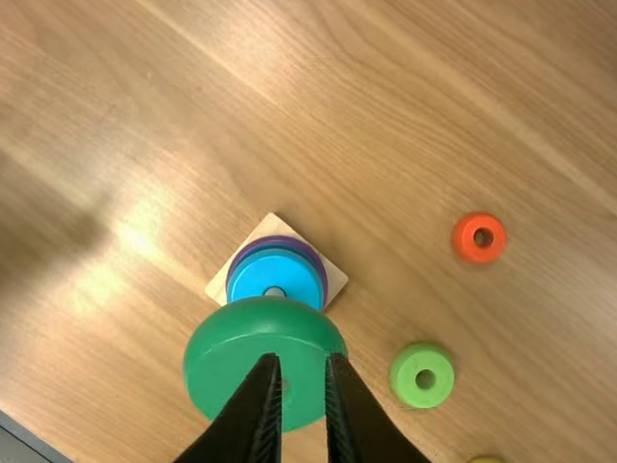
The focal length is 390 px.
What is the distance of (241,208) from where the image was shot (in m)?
0.326

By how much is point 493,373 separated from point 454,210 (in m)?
0.150

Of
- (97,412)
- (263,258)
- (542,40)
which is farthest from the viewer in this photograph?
(542,40)

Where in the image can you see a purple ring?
(317, 261)

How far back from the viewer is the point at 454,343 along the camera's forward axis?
34.0cm

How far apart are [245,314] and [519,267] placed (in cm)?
29.7

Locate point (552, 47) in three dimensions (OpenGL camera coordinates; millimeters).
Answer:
(215, 162, -343)

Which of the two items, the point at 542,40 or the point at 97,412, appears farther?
the point at 542,40

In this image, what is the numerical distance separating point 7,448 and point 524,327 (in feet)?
1.547

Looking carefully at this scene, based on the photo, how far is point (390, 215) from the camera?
33.5 centimetres

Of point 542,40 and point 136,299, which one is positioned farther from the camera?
point 542,40

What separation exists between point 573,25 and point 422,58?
5.47 inches

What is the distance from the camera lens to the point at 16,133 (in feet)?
1.025

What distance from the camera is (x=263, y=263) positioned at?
0.252 metres

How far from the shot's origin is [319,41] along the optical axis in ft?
1.079

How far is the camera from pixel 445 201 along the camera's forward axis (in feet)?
1.108

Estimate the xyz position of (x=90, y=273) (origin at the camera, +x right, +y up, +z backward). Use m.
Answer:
(-0.182, -0.035, -0.317)

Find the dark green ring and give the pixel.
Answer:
(259, 346)

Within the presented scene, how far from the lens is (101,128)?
317mm

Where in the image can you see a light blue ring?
(277, 269)
